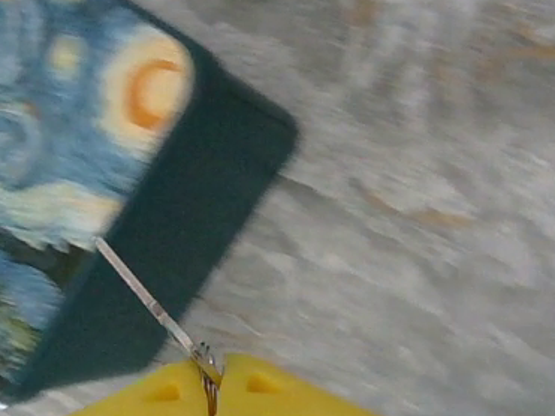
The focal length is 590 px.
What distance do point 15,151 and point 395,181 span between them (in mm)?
126

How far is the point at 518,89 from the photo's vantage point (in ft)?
0.625

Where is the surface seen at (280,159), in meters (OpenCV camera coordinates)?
(0.001, -0.018, 0.217)

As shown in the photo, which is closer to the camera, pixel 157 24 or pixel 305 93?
pixel 157 24

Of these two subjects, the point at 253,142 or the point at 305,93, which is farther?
the point at 305,93

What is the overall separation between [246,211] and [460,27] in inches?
3.83

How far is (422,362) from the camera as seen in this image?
0.194 metres

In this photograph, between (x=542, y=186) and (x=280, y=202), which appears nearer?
(x=542, y=186)

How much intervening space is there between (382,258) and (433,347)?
0.032 meters

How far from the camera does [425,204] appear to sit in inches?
7.81

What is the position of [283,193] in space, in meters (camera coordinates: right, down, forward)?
(0.002, -0.006, 0.220)

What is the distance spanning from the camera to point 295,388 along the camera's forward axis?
0.082 m

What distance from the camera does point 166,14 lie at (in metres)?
0.252

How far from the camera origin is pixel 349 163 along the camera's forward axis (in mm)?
211

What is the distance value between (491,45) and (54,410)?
22.7cm

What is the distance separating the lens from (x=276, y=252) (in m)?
0.218

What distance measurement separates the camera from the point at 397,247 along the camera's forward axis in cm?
20.1
